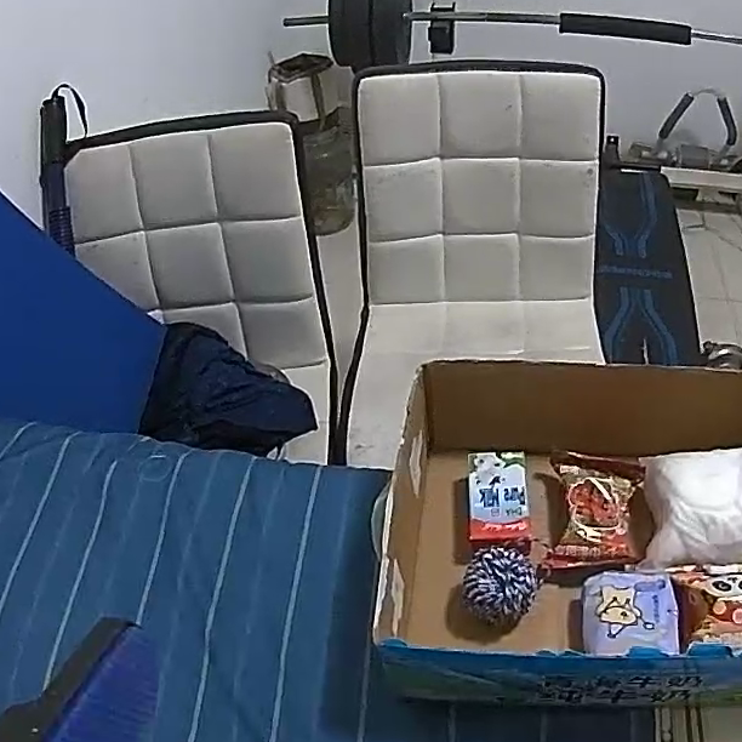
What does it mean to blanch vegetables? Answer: Boil briefly, then cool in ice water
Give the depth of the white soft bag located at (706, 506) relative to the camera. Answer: 552 millimetres
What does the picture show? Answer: An open cardboard box holding a milk carton, packaged items and a ball sits on a blue striped fabric surface, with two pale padded chairs and exercise equipment behind it.
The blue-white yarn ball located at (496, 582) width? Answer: 55 millimetres
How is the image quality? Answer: The room is evenly lit, but the image is a bit soft and grainy.
